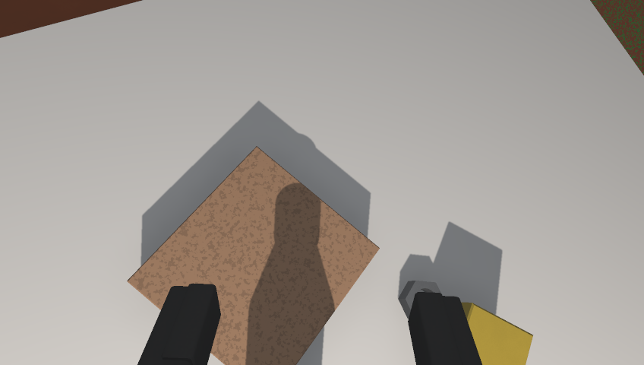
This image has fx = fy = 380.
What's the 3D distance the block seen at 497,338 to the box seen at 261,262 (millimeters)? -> 189 millimeters
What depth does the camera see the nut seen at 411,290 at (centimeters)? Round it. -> 33 centimeters
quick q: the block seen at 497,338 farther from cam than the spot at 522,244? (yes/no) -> No
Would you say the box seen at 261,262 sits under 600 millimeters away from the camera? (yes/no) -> Yes
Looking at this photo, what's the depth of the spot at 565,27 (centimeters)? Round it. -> 47 centimeters
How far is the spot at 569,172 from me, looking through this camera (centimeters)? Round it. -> 41 centimeters
